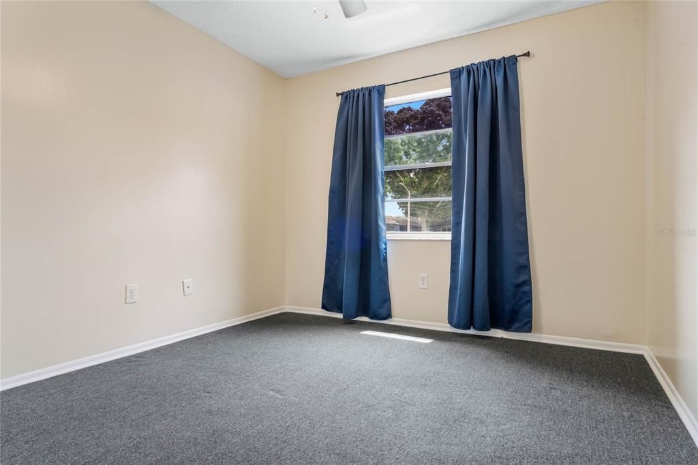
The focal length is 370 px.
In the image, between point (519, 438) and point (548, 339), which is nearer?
point (519, 438)

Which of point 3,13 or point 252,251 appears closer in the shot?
point 3,13

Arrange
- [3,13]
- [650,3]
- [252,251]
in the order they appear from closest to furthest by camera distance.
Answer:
[3,13] < [650,3] < [252,251]

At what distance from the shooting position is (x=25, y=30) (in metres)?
1.92

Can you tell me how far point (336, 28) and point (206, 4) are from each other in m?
0.92

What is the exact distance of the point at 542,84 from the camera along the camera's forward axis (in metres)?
2.67

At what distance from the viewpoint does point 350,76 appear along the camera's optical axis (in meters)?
3.45

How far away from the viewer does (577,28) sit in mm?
2576

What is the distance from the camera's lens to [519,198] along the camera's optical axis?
8.73ft

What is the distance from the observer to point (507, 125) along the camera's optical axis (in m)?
2.72

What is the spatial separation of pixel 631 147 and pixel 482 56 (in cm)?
122

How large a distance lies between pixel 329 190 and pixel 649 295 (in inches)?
96.5

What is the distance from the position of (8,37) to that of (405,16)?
2326 mm

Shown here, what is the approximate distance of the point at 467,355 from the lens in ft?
7.62

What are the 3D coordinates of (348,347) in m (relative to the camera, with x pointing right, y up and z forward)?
(0.00, -0.77, 2.50)

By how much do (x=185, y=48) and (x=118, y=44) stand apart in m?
0.53

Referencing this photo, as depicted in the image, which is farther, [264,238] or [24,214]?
[264,238]

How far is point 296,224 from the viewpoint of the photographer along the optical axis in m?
3.69

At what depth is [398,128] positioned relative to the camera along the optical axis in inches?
131

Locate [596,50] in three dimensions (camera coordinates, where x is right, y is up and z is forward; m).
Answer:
(1.67, 1.22, 2.52)

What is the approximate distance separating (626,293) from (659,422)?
1.18 metres

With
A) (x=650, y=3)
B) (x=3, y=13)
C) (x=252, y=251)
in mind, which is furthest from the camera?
(x=252, y=251)

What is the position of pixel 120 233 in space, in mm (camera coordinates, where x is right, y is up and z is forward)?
(-1420, -6, 2332)
